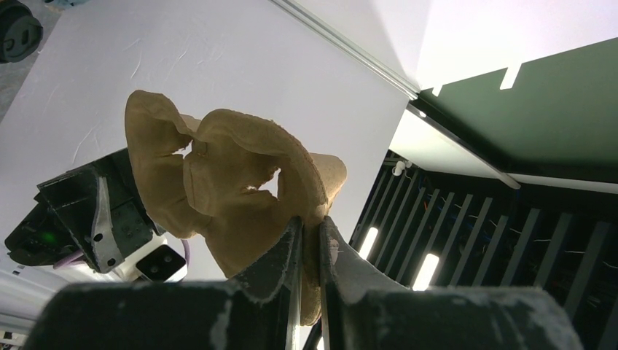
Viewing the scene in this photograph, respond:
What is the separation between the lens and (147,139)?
7.41 inches

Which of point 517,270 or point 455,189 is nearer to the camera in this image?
point 517,270

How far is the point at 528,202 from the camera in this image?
6.038ft

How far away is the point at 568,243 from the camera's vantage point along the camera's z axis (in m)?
1.636

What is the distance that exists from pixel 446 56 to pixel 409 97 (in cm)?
23.8

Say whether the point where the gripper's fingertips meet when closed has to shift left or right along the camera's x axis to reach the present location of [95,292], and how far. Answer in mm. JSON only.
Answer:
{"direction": "left", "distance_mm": 21}

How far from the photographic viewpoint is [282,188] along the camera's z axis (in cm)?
15.5

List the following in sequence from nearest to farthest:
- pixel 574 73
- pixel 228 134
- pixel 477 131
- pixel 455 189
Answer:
1. pixel 228 134
2. pixel 574 73
3. pixel 477 131
4. pixel 455 189

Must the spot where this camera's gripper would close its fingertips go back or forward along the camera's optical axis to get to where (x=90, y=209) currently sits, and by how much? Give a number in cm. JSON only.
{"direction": "forward", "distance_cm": 14.0}

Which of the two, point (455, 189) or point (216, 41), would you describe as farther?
point (455, 189)

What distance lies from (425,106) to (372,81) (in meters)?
0.384

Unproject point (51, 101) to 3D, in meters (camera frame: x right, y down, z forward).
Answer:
(-0.612, -0.173, 0.726)

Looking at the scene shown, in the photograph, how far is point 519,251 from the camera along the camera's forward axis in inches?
71.13

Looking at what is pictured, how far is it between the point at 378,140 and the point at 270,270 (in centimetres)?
100.9

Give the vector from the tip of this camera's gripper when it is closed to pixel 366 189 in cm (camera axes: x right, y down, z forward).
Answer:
(17.9, 2.8, 90.7)

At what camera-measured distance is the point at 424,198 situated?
2.562m

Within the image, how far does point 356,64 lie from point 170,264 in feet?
2.729

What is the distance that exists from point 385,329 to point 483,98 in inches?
49.16

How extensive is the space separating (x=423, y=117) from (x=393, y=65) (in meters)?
0.367

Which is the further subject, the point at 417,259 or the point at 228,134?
the point at 417,259

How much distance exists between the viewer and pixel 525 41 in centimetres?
68.3

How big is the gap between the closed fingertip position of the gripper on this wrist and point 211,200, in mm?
58

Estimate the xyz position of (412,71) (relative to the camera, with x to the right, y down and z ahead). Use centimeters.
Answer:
(30.7, -32.8, 98.3)

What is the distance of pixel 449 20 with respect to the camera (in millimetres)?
721

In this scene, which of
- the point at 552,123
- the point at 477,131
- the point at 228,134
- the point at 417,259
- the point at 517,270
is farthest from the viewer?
the point at 417,259

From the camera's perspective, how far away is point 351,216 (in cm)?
104.7

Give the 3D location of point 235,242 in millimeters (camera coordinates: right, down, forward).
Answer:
(-42, 36, 169)
